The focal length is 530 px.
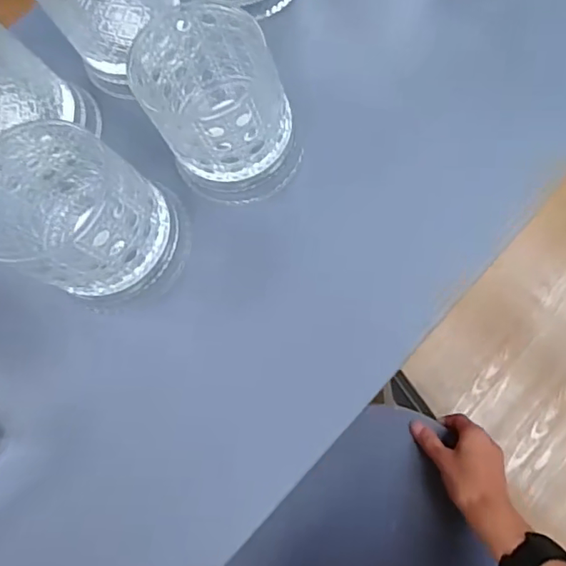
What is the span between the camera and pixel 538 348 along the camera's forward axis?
3.859 feet

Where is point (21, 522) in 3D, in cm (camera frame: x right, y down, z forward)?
(-14.1, 12.7, 34.8)

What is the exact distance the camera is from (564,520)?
43.77 inches

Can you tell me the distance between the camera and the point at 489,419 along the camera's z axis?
3.791 ft

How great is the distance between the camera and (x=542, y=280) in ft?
3.89

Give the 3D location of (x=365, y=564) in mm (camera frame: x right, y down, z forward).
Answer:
(102, 311, 665)

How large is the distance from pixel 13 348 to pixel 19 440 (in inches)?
2.13

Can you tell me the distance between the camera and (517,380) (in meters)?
1.17

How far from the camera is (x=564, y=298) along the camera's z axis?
1.17m

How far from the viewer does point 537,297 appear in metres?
1.19

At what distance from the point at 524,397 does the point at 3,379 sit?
1077 millimetres

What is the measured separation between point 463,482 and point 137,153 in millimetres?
390

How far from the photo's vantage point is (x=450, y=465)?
1.673 ft

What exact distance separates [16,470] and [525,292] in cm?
110.9

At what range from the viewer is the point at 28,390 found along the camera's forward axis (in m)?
0.36

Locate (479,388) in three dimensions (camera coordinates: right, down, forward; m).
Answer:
(0.441, 0.221, 1.177)
